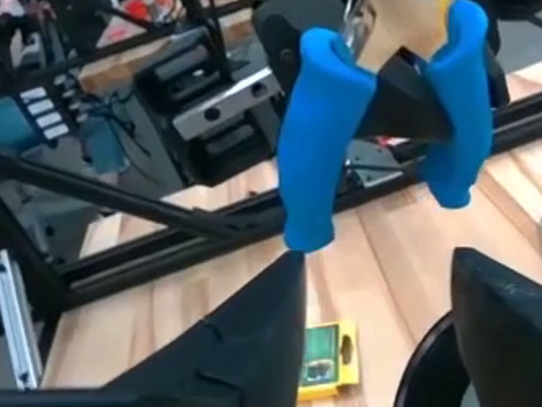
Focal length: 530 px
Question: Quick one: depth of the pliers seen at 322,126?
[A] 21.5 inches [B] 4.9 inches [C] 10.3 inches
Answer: [B]

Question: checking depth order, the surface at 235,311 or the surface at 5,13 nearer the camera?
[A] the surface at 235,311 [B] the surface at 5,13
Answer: [A]

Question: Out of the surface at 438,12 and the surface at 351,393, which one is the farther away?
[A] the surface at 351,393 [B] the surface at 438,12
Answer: [A]

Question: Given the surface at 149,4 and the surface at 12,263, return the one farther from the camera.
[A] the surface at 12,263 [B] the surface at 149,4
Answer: [B]

